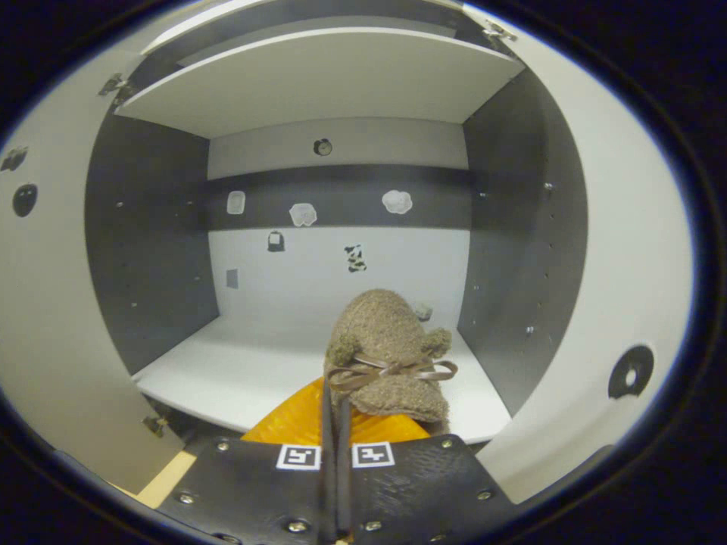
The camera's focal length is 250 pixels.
depth from camera for point (x=211, y=344)
In inches, please. Answer in a sentence.

I'd say 13.3 inches.

Which one is closer up, point (x=495, y=347) or point (x=178, y=309)? Answer in a sentence.

Point (x=495, y=347) is the nearer one.

Find the real distance, not the image one, between point (x=178, y=309) and point (x=285, y=378). In inches, please. Tell me briefly.

Roughly 9.1 inches in a straight line.

I want the one farther from the camera, point (x=285, y=378) or point (x=410, y=289). Answer in a sentence.

My answer is point (x=410, y=289).

Along the viewing direction, how far away is point (x=266, y=320)? In inches, please. Tell me briefly.

Close to 17.6 inches.

What's the length of the vector from point (x=219, y=113) to point (x=211, y=344)? In inches, please. Tell me briefly.

About 17.2 inches.

What's the camera's distance to point (x=219, y=113)? In inches, please. Answer in a sentence.

It's 10.2 inches away.

